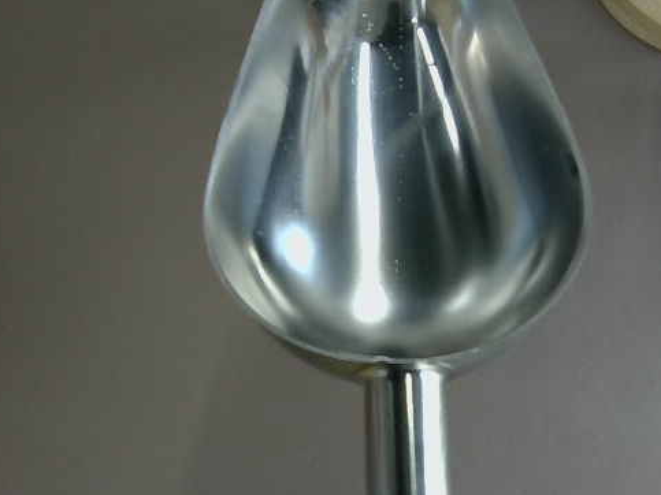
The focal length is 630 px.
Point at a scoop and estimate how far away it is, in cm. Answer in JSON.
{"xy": [398, 200], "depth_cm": 15.2}
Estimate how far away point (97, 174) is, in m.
0.35
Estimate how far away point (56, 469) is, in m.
0.32
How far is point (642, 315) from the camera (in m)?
0.34
